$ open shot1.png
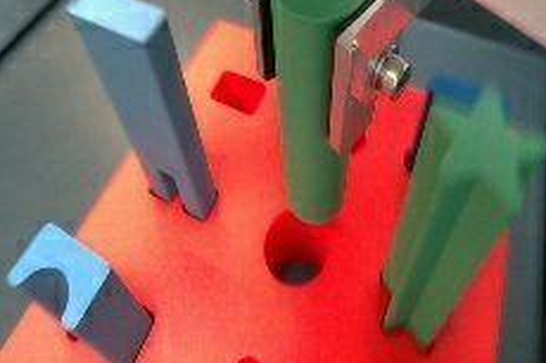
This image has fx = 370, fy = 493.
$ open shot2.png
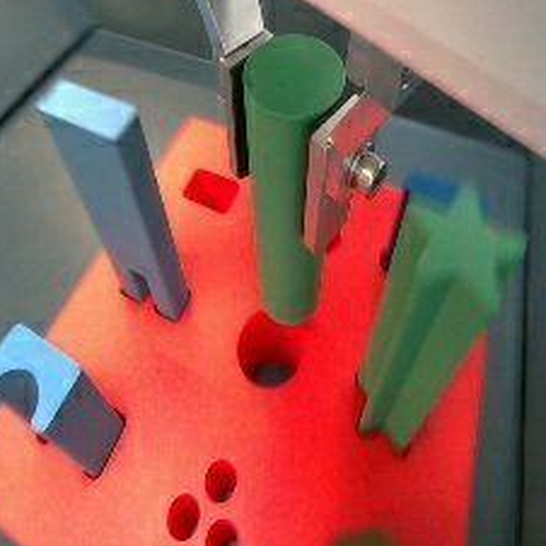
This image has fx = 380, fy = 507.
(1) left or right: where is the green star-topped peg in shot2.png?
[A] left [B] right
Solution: B
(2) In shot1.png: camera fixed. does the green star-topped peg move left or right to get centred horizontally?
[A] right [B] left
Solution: B
